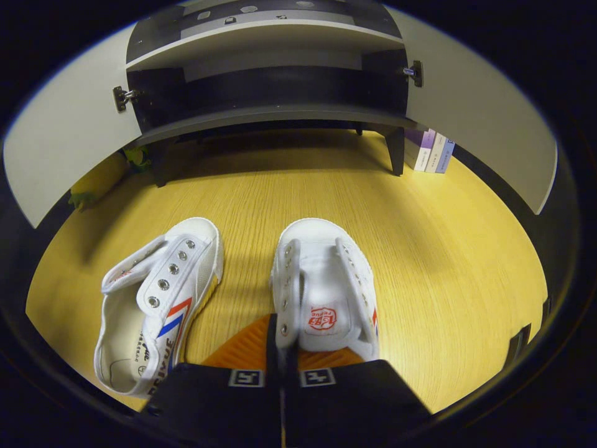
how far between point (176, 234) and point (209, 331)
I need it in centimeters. approximately 11.6 cm
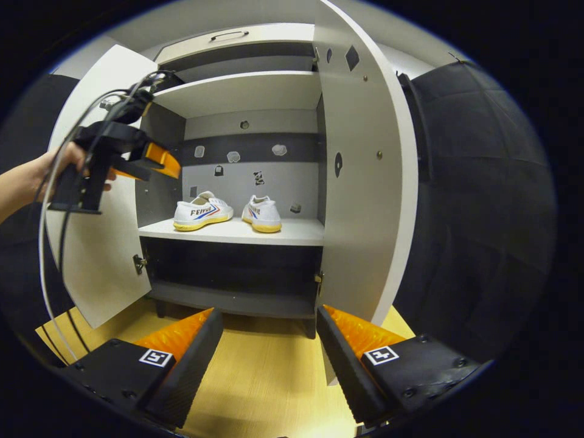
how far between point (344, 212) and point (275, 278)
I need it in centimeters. approximately 39.6 cm
